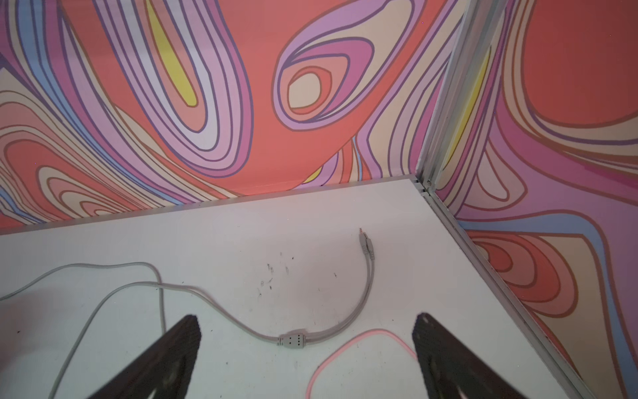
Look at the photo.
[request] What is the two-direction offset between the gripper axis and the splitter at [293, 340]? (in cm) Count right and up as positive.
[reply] -1.3, -17.6
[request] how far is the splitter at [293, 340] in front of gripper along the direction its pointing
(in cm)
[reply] 10.7
